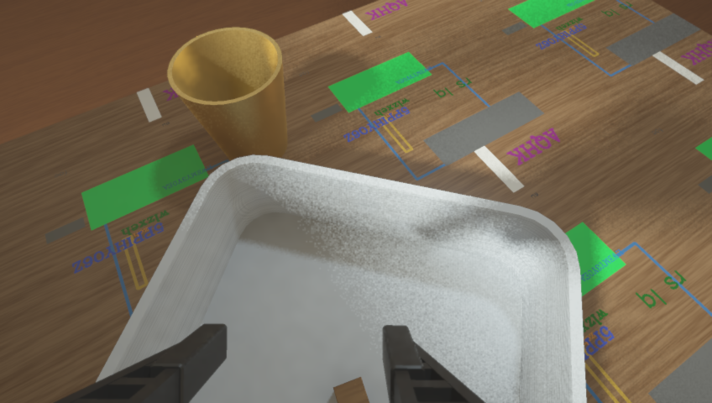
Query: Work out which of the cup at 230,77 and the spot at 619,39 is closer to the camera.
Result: Should be the cup at 230,77.
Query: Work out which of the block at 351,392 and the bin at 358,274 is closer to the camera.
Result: Should be the block.
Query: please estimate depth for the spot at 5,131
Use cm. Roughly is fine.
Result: 115 centimetres from the camera.
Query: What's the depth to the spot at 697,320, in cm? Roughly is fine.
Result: About 25 centimetres.
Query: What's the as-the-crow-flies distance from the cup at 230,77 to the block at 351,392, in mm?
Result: Looks like 251 millimetres.
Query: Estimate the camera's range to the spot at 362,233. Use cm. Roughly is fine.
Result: Estimated at 29 centimetres.
